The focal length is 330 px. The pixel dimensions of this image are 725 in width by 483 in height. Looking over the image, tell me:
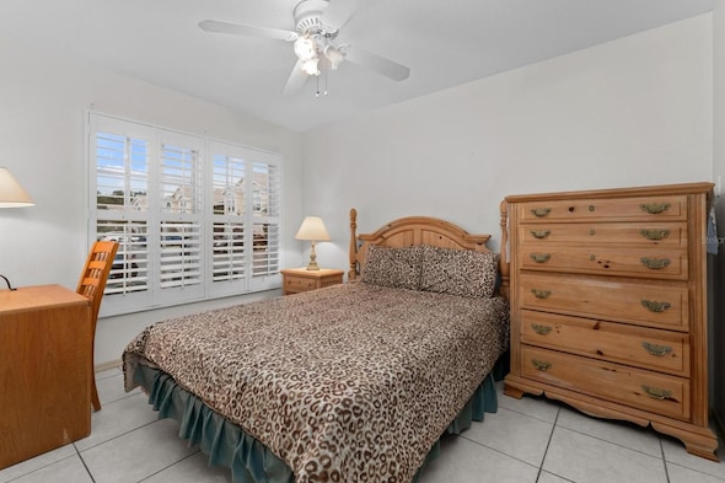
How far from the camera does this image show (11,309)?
160 centimetres

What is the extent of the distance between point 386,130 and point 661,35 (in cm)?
219

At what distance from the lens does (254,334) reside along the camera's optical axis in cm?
166

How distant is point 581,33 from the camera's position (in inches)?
92.0

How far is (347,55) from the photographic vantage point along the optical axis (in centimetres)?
199

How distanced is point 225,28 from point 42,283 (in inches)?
91.1

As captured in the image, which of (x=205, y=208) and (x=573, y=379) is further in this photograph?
(x=205, y=208)

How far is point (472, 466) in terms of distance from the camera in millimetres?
1642

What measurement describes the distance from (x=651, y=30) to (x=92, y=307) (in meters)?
4.05

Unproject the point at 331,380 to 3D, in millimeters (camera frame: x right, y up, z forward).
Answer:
(-112, -487, 1173)

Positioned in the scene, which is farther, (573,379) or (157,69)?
(157,69)

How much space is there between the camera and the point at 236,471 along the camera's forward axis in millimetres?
1330

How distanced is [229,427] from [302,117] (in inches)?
130

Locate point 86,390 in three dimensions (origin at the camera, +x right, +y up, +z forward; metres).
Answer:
(-1.55, -0.83, 1.83)

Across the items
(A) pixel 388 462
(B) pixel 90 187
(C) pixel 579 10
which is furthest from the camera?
(B) pixel 90 187

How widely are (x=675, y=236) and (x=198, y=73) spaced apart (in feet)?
11.4

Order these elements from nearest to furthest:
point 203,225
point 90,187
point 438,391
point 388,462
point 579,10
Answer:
point 388,462
point 438,391
point 579,10
point 90,187
point 203,225

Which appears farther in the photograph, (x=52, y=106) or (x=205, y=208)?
(x=205, y=208)

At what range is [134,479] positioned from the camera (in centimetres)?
151

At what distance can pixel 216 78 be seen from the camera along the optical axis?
2.84 meters

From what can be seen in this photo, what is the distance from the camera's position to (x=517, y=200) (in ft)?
7.66

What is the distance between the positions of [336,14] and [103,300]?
2.75 meters

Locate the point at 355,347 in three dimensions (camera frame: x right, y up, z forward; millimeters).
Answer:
(-32, -468, 1486)
